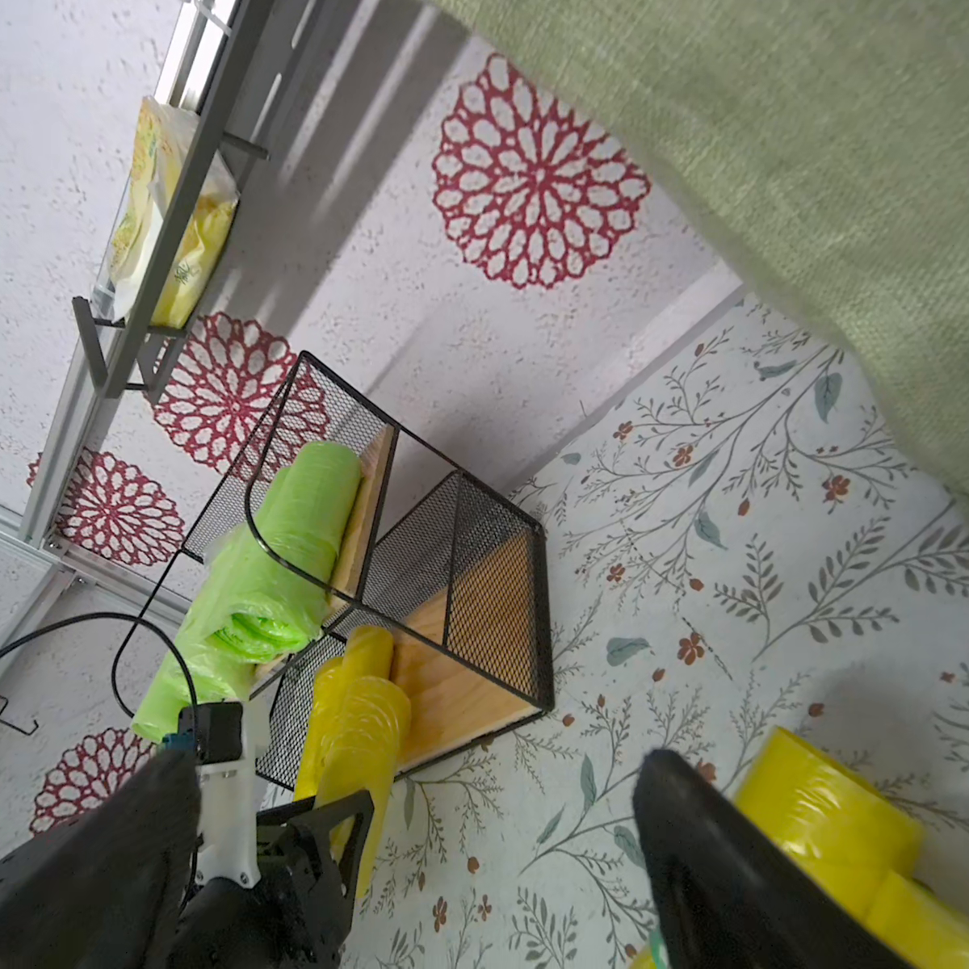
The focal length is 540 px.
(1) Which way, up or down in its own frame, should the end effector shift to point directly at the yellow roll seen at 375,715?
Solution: down
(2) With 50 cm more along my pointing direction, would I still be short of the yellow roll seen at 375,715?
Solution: no
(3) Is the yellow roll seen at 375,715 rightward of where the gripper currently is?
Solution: no
